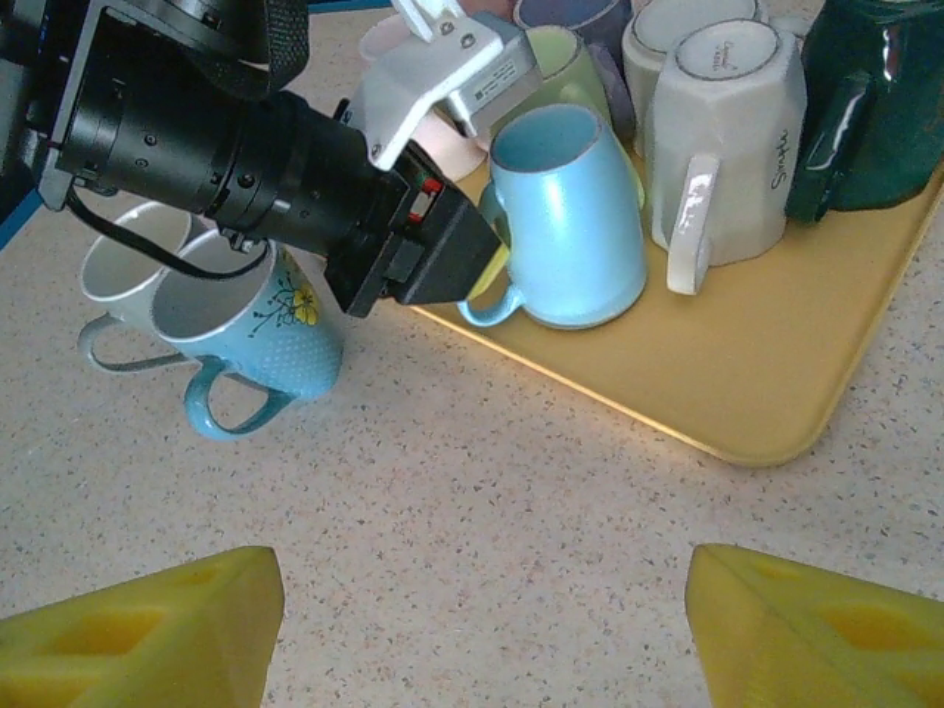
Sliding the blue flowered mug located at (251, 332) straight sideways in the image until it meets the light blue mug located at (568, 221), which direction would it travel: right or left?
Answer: right
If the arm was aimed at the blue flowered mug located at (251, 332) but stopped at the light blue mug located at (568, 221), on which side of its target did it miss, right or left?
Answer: right
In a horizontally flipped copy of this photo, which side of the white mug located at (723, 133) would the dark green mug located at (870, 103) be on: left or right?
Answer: left
